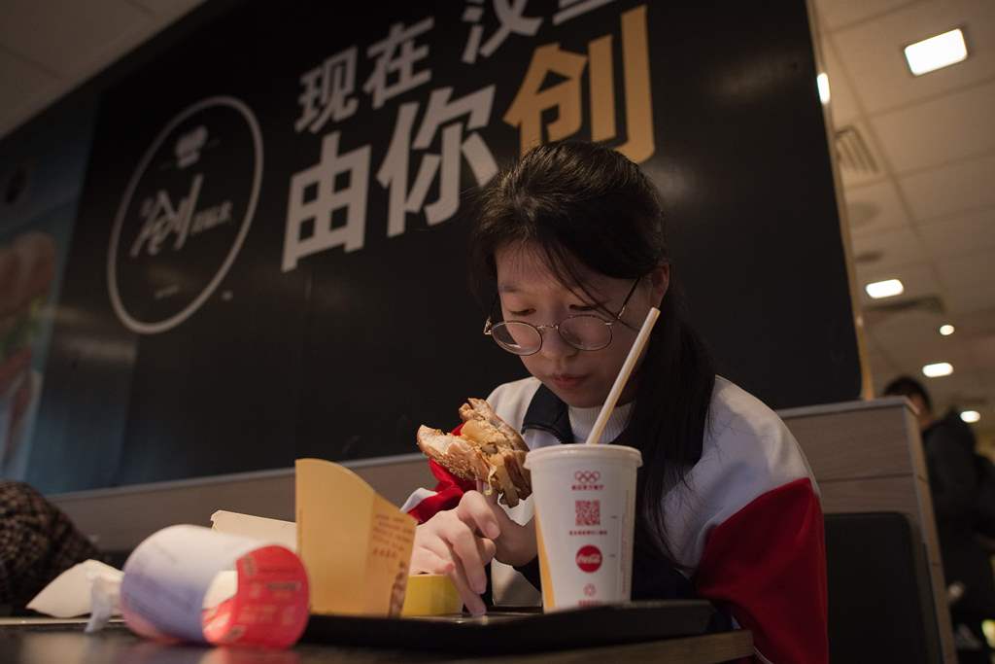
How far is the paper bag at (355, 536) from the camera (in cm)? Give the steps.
Opposite edges: (337, 463), (337, 615)
Real size ≈ 10.6 cm
Size in the image = 615 - 463 = 152 px
Focal length ≈ 740 px
Distance = focal length * real size / size in the image = 740 * 10.6 / 152 = 51.6 cm
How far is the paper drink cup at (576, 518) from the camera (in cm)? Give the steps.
Opposite edges: (582, 443), (582, 607)
Real size ≈ 12.2 cm
Size in the image = 607 - 443 = 164 px
Distance = focal length * real size / size in the image = 740 * 12.2 / 164 = 55.0 cm
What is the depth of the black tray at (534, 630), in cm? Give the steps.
Opposite edges: (303, 638), (713, 622)
Real size ≈ 24.5 cm
Size in the image = sqrt((713 - 303)^2 + (638 - 622)^2) = 410 px
Distance = focal length * real size / size in the image = 740 * 24.5 / 410 = 44.2 cm
